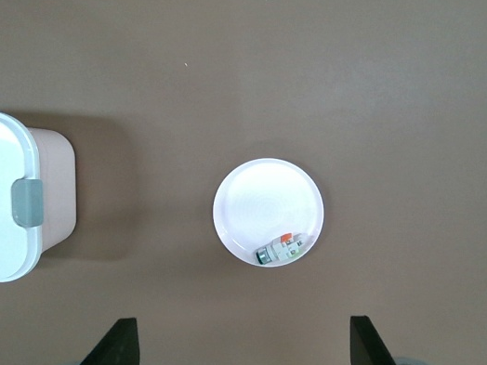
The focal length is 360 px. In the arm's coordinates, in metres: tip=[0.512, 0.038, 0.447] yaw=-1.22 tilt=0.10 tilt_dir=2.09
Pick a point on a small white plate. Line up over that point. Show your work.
Small white plate: at (267, 199)
Spot straight below the gripper: (284, 192)
Error right in the image ≈ -0.029 m
Error up in the image ≈ -0.012 m
Image right, in the arm's axes = (cos(yaw), sin(yaw)) = (cos(-1.22), sin(-1.22)) = (0.344, -0.939)
Image up, in the arm's axes = (-sin(yaw), cos(yaw)) = (0.939, 0.344)
Move = error right * image right + error up * image up = -0.029 * (0.344, -0.939) + (-0.012) * (0.939, 0.344) = (-0.021, 0.023) m
Goal = tip + move = (0.512, 0.038) + (-0.021, 0.023) = (0.491, 0.061) m
Distance to move = sqrt((-0.021)^2 + 0.023^2) = 0.031 m
Lined up before the move (within 0.02 m)? 0.031 >= 0.02, so no
